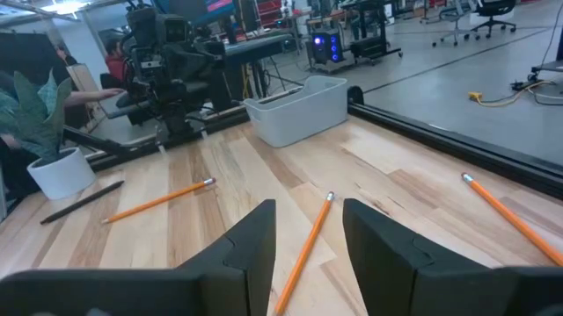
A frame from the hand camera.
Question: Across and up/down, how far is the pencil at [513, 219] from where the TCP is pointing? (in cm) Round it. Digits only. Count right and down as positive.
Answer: (21, 10)

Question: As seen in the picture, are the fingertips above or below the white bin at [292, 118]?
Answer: below

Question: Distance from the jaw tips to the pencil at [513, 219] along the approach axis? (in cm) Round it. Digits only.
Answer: 14

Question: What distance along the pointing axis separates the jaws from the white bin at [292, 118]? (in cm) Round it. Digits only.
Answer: 43

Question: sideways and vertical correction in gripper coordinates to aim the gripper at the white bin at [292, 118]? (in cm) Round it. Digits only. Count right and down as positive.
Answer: (1, 6)

